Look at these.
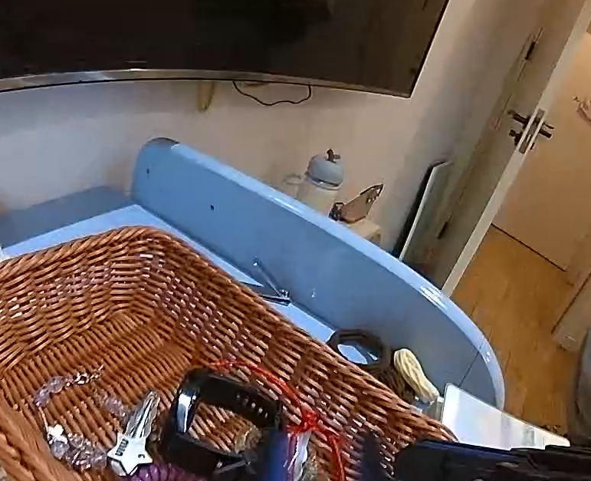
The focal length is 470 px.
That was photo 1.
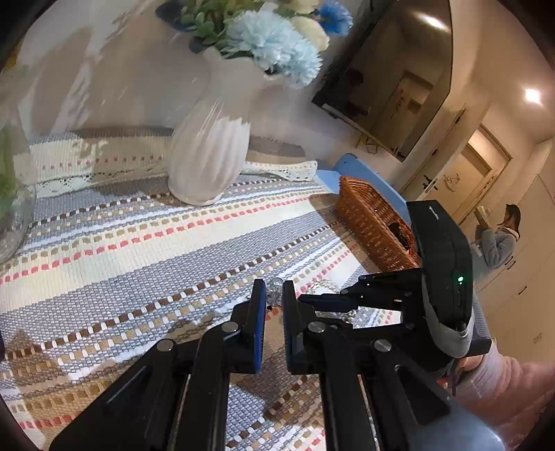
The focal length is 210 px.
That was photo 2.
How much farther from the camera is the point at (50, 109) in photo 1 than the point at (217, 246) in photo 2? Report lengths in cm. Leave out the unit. 18.1
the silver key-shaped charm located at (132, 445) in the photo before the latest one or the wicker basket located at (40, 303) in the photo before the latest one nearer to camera silver key-shaped charm
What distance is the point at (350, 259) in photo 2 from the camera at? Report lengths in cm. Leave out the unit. 33.1
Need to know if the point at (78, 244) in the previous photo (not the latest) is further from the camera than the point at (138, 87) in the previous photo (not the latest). Nope.
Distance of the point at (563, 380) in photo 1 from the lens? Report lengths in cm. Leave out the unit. 197.2
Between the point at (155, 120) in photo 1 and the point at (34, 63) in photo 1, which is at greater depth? point at (155, 120) in photo 1
